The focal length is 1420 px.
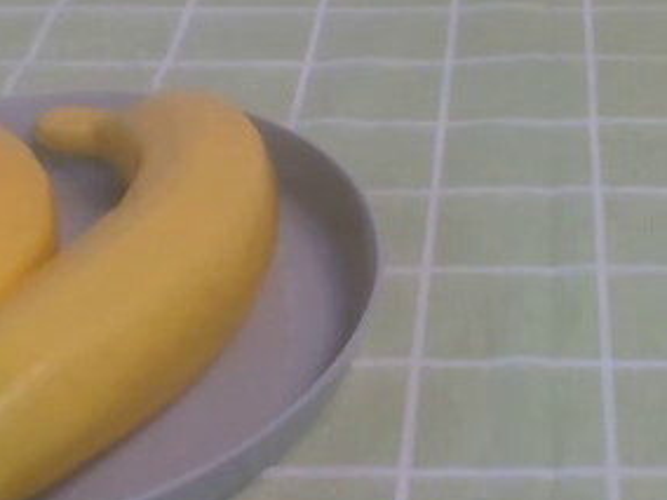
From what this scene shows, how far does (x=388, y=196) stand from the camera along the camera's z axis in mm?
426

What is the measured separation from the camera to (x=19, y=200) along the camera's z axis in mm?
371

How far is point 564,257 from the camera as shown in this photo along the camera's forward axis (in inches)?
15.49

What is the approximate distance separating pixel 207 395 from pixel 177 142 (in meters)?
0.071

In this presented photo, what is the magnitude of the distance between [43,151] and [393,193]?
0.108m

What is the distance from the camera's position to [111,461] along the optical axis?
0.337 m

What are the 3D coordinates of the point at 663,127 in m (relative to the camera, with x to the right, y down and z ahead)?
(0.103, -0.038, 0.442)

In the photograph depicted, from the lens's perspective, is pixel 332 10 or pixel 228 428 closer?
pixel 228 428

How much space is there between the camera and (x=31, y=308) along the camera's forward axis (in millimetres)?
320

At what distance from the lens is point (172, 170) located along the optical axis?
36.9cm

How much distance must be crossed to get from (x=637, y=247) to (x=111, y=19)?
23.2 centimetres

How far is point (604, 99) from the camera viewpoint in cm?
46.0

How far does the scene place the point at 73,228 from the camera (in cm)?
41.8

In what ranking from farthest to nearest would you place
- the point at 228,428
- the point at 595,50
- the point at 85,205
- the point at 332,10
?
the point at 332,10 → the point at 595,50 → the point at 85,205 → the point at 228,428

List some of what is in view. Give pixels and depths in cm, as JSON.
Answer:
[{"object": "grey-blue plate", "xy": [301, 325], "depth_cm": 37.3}, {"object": "bananas", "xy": [66, 336], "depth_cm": 31.5}]

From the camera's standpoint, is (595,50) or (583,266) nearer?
(583,266)

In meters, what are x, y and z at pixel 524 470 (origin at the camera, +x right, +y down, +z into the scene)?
(0.045, 0.052, 0.328)

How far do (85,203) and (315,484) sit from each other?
0.136 m
